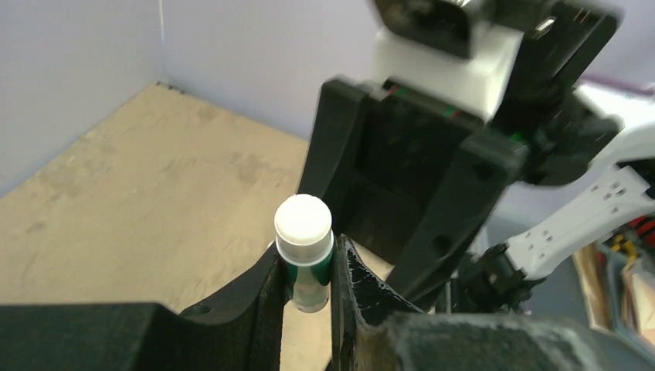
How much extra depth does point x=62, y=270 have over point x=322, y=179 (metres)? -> About 0.29 meters.
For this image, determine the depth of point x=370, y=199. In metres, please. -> About 0.18 meters.
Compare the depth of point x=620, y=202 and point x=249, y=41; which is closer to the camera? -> Point x=620, y=202.
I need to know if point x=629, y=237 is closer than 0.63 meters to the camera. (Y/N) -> N.
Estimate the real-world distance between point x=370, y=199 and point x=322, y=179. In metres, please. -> About 0.03 meters.
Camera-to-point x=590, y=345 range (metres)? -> About 0.03 meters.
